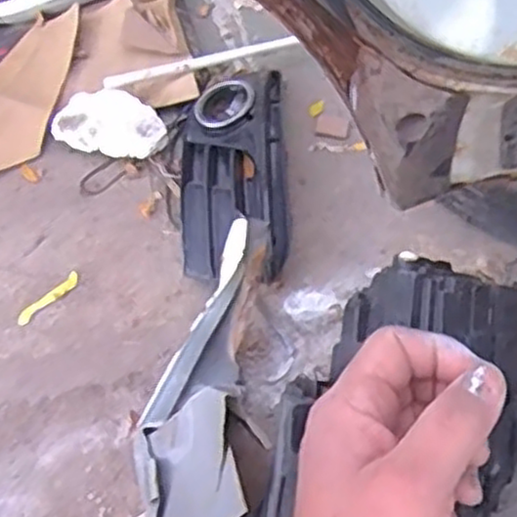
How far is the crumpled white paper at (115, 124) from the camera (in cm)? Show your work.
Endpoints: (55, 116), (167, 137)
Real size ≈ 20.2 cm
Size in pixels = √((167 − 55)² + (137 − 116)²) = 114 px
Focal length ≈ 740 px
Distance from the camera = focal length × real size / size in pixels = 740 × 20.2 / 114 = 131.1 cm
